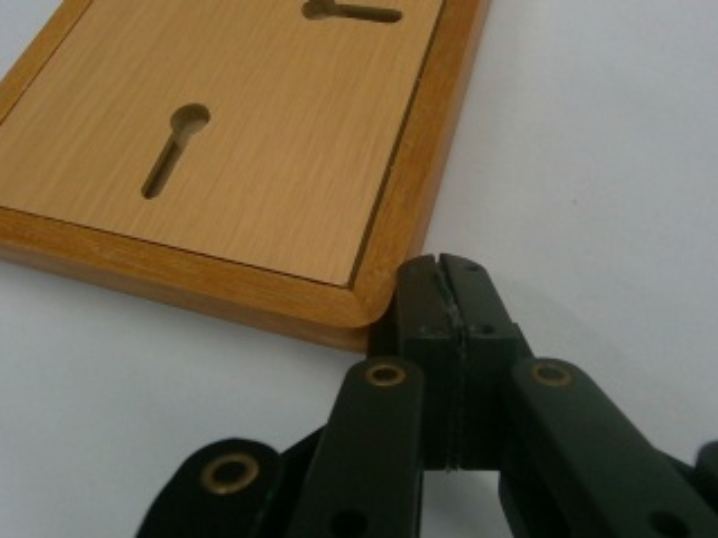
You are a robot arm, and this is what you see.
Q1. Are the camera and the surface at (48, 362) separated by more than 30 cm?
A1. No.

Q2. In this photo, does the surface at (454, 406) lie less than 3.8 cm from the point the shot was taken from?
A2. No.

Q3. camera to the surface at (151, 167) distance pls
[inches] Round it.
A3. 5

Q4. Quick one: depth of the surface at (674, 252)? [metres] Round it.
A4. 0.11

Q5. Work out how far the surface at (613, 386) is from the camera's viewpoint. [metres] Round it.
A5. 0.10

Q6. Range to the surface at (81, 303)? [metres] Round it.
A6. 0.13

